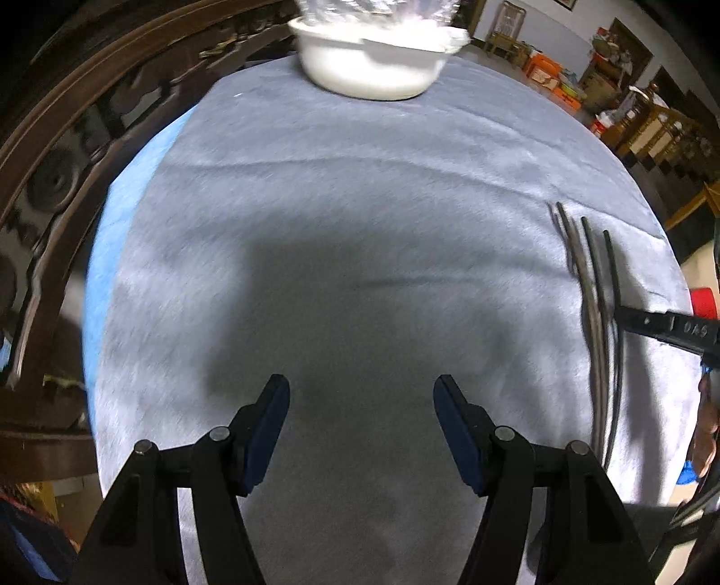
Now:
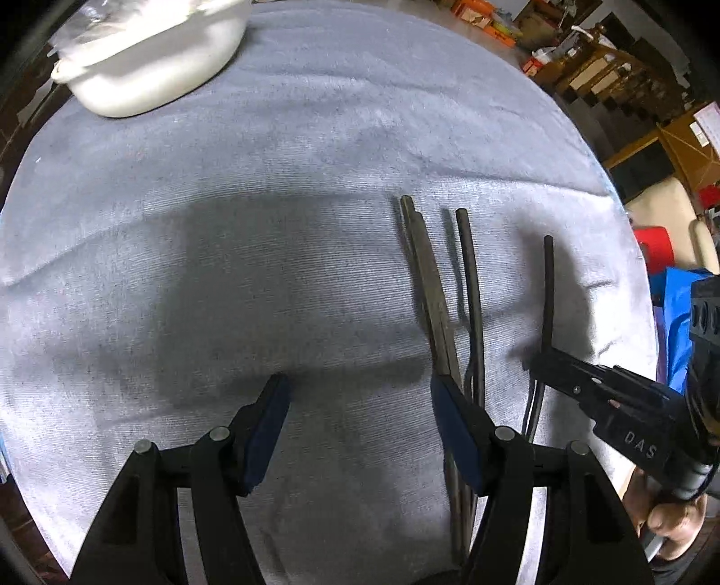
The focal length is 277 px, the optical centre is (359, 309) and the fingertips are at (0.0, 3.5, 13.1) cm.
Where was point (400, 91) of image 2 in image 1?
[535, 142]
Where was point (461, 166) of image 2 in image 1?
[575, 198]
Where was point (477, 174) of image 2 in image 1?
[584, 204]
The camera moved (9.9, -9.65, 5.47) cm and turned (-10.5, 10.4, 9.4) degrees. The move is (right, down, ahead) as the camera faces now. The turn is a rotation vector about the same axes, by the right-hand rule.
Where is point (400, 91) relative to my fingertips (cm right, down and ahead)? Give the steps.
Match in image 1: (535, 142)
Lens distortion: too large to triangulate
Depth by eye ≈ 17.6 cm
Right of the camera ≈ 3.4 cm
Down from the camera ≈ -18.3 cm
Offset = (right, down, depth) - fingertips = (3.4, -18.3, 17.6) - (0.0, 3.5, 13.1) = (3.4, -21.8, 4.5) cm
Between the fingers? no
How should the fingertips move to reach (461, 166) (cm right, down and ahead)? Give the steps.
Match in image 1: (575, 198)
Lens distortion: too large to triangulate
Depth by eye ≈ 17.2 cm
Right of the camera ≈ 7.4 cm
Down from the camera ≈ -10.4 cm
Offset = (right, down, depth) - fingertips = (7.4, -10.4, 17.2) - (0.0, 3.5, 13.1) = (7.4, -13.9, 4.1) cm
Between the fingers? no
